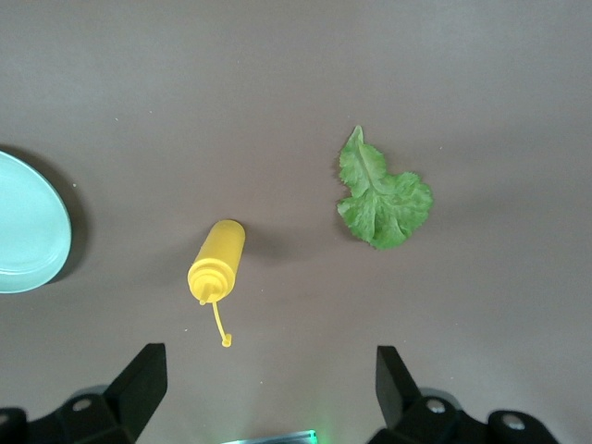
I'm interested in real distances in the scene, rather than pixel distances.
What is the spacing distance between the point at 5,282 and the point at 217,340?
30.2cm

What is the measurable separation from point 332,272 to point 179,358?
27.8 centimetres

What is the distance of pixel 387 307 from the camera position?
548mm

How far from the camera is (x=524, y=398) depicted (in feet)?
2.05

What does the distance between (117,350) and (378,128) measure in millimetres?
506

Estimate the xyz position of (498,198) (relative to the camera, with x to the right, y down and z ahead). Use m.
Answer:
(0.279, -0.035, 0.497)

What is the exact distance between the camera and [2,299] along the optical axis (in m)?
0.51

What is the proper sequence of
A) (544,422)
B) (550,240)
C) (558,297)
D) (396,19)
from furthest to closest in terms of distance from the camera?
(544,422) → (558,297) → (550,240) → (396,19)

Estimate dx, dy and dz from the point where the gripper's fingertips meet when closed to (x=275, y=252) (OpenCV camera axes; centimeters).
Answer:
(-2.2, -1.9, 34.4)

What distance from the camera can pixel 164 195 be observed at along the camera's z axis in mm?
473

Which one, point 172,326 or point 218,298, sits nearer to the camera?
point 218,298

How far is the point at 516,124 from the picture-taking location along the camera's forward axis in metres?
0.46

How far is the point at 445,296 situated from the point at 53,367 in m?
0.62

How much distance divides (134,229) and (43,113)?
0.18m

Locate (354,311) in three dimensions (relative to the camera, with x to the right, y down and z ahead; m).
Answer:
(0.086, 0.134, 0.547)

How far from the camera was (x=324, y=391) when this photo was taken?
598mm

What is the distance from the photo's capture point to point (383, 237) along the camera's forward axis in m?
0.49

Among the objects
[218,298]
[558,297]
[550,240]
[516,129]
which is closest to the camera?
[218,298]

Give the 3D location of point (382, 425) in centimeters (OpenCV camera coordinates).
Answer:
(14.9, 35.8, 63.0)

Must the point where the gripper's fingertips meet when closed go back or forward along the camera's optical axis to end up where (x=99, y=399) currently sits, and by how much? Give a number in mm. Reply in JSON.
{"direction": "back", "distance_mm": 56}

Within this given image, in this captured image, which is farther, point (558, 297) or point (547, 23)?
point (558, 297)

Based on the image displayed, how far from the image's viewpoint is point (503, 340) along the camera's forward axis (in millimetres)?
580

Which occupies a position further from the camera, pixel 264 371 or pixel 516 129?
pixel 264 371

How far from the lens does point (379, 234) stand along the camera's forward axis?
495mm

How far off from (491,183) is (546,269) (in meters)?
0.17

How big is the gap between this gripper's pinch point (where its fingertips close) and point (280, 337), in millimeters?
410

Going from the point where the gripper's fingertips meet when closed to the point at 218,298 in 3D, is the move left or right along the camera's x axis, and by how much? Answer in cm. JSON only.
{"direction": "left", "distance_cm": 6.8}
